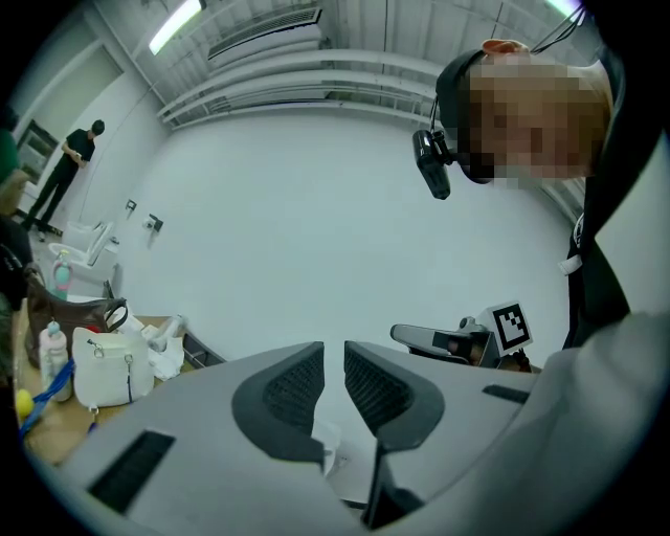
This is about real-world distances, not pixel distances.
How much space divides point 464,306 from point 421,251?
344 mm

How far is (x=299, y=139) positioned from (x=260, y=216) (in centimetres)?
71.7

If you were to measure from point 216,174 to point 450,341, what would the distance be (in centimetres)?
162.7

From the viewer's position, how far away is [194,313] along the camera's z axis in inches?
28.26

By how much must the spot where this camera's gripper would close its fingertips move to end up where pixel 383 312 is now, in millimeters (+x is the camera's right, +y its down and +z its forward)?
(198, 146, 538)

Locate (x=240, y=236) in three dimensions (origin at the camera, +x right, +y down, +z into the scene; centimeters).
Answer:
(-54.3, -17.1, 81.5)

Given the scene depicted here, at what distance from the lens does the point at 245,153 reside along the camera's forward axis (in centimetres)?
102.7

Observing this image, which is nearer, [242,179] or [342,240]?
[342,240]

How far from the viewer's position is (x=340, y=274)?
2.327 feet

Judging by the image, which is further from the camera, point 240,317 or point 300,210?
point 300,210

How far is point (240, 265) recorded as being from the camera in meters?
0.767

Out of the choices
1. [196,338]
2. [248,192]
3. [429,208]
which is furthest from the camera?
[248,192]

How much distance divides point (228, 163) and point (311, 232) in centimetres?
103.4

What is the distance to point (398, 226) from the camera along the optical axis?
0.757 meters

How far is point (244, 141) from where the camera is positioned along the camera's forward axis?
1.083m

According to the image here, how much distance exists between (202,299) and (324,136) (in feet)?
4.495

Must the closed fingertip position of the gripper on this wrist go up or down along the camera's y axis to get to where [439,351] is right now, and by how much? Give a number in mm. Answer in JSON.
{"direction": "down", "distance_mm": 48}

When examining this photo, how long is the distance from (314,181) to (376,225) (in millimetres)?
457

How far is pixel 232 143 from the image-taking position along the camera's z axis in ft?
3.614

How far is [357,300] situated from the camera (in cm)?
67.1

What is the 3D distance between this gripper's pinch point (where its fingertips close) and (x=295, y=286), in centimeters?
63.5

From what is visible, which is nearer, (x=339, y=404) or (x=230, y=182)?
(x=339, y=404)

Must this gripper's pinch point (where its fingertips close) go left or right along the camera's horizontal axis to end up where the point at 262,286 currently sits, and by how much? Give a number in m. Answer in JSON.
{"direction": "left", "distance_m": 0.365}

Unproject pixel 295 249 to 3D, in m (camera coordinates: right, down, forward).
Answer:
(-0.196, -0.081, 0.761)

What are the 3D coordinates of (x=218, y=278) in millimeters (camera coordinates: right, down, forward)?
(-649, 71, 759)

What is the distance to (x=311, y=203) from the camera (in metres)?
0.829

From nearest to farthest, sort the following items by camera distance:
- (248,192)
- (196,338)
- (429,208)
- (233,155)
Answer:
(196,338) < (429,208) < (248,192) < (233,155)
